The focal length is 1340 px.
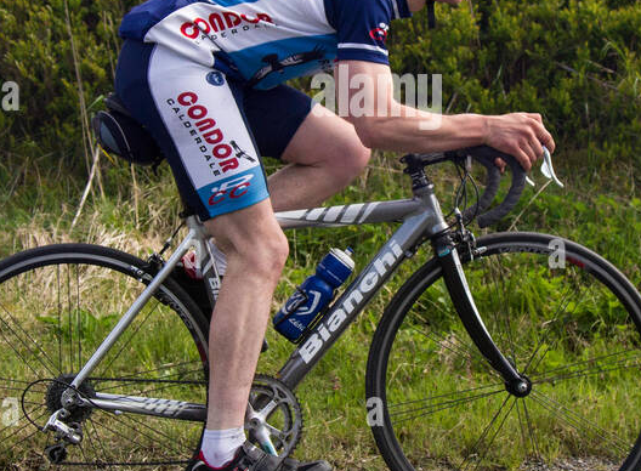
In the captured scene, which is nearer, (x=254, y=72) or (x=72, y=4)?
(x=254, y=72)

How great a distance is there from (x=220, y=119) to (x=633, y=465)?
182 centimetres

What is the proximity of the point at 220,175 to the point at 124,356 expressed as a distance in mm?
811

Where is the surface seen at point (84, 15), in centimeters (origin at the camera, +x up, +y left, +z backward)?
(164, 176, -999)

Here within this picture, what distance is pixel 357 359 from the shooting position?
639 cm

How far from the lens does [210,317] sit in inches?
176

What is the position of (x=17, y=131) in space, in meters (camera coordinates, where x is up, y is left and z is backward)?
(0.75, 2.16, -9.66)

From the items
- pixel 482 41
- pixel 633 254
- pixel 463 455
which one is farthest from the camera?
pixel 482 41

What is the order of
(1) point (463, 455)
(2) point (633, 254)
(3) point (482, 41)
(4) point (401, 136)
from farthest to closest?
(3) point (482, 41) → (2) point (633, 254) → (1) point (463, 455) → (4) point (401, 136)

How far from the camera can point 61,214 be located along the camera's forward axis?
8726mm

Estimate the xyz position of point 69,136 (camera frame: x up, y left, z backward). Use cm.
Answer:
(70, 176, -948)

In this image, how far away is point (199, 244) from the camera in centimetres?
450

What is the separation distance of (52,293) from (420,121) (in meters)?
1.42

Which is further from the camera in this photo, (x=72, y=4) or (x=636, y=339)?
(x=72, y=4)

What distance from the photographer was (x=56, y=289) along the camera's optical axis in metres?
4.60

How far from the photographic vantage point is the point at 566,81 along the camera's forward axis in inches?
376

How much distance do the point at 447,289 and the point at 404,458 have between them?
593 mm

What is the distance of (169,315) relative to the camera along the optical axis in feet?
15.1

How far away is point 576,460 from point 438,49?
4968 millimetres

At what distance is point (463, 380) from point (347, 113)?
4.37 ft

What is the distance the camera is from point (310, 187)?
4.53 meters

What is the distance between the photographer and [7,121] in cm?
959

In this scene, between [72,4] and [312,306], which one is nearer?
[312,306]
